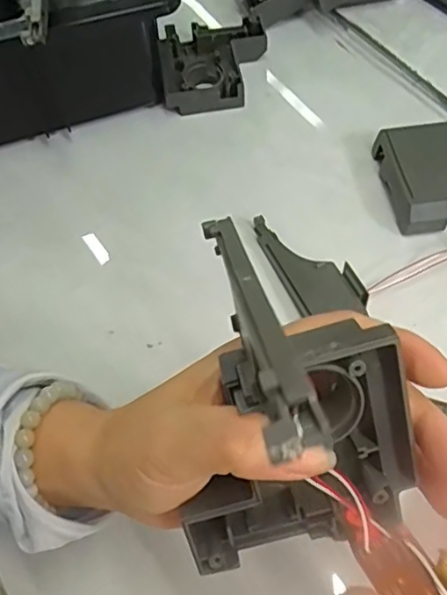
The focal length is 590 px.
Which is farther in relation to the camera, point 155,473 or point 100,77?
point 100,77

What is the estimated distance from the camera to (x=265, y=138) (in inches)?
16.46

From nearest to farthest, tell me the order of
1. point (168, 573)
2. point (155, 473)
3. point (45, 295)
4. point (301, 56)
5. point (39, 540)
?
point (155, 473) → point (39, 540) → point (168, 573) → point (45, 295) → point (301, 56)

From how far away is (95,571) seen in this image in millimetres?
283

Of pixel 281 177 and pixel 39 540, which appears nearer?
pixel 39 540

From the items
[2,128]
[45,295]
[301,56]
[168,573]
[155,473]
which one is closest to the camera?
[155,473]

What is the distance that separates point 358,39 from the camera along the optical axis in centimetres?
47.8

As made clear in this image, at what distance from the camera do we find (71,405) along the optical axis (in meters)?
0.25

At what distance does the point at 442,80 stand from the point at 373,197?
127 mm

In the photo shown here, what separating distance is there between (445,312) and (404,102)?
0.17 m

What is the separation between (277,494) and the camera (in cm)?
22.0

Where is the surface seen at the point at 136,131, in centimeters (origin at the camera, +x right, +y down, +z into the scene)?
(-6.3, -12.1, 43.5)

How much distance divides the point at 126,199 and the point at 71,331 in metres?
0.10

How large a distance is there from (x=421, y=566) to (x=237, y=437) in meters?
0.07

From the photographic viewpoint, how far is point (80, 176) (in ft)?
1.37

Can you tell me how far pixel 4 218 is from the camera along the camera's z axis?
411mm

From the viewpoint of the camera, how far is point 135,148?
423 mm

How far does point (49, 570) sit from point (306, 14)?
17.21 inches

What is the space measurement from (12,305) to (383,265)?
230mm

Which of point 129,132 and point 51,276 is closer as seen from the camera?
point 51,276

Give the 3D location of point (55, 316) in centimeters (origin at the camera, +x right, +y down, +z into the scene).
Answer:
(-10.1, 1.1, 36.3)

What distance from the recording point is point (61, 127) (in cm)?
43.6

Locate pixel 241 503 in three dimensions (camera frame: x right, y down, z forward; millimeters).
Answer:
(6, 69, 198)
